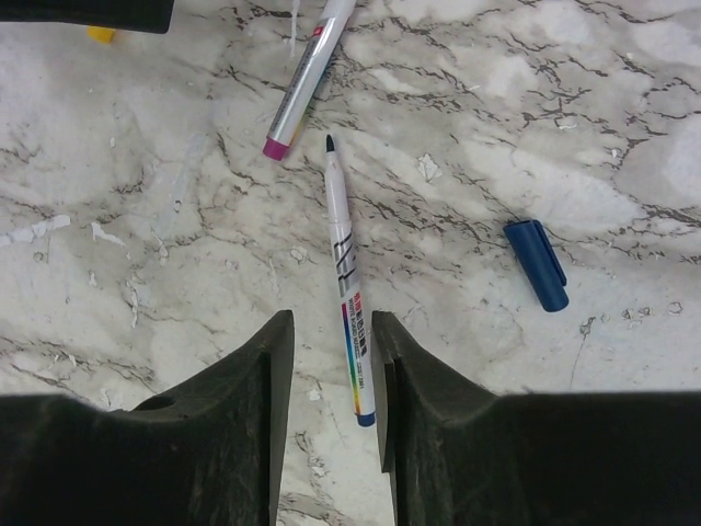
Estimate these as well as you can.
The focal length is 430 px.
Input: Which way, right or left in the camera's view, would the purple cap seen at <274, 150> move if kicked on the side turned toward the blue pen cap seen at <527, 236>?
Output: left
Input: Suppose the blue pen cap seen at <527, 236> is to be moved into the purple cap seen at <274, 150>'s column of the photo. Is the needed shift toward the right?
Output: no
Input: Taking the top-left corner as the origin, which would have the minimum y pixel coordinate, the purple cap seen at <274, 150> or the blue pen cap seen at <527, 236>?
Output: the purple cap
